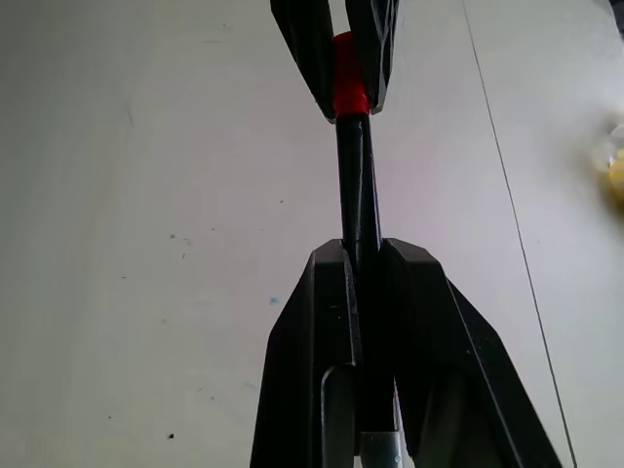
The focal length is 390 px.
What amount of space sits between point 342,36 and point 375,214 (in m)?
0.051

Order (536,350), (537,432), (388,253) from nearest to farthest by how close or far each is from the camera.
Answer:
(537,432), (388,253), (536,350)

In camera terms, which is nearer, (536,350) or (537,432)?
(537,432)

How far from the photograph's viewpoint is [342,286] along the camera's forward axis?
0.232 ft

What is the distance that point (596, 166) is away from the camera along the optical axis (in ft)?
1.208

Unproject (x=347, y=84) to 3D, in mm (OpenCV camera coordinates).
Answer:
(11, -41, 105)

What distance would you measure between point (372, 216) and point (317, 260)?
0.073ft

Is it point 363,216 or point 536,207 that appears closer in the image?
point 363,216

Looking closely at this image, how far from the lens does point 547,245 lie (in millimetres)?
298

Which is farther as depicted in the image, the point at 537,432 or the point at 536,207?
the point at 536,207

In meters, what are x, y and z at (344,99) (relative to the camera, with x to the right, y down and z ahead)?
(0.010, -0.037, 0.105)

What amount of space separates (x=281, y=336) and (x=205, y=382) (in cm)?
12.2

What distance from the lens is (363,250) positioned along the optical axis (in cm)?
9.2

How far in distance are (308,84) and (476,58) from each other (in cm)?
35.6

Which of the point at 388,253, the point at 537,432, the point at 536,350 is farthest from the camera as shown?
the point at 536,350

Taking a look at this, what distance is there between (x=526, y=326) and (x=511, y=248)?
0.191ft

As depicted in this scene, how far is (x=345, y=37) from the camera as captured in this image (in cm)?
10.6

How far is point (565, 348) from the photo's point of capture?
0.259m

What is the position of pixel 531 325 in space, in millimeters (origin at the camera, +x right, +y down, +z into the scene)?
(153, 62, 260)

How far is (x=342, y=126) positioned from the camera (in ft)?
0.342

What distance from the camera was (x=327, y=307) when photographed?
2.61 inches

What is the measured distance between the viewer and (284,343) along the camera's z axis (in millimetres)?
64
